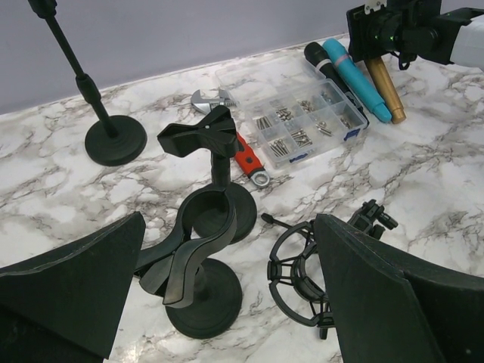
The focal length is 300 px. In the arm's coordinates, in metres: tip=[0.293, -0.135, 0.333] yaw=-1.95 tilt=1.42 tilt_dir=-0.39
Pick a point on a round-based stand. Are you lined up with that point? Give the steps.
Round-based stand: at (210, 315)
Spot straight below the gripper: (230, 312)
Gap right in the picture ~ -0.027 m
Gap up in the picture ~ -0.004 m
Picture right, in the arm's axes = (cos(yaw), sin(yaw)) = (cos(-1.95), sin(-1.95)) = (-0.370, -0.929)
Picture up, in the arm's axes = (-sin(yaw), cos(yaw)) = (0.929, -0.370)
Move = gap right * picture right + gap up * picture up = -0.027 * (-0.370, -0.929) + (-0.004) * (0.929, -0.370) = (0.006, 0.027) m
Target = tip + move = (0.293, -0.135) + (0.006, 0.027) = (0.299, -0.108) m
Distance to move = sqrt(0.006**2 + 0.027**2) = 0.028 m
Lined up (within 0.02 m)? 0.028 >= 0.02, so no
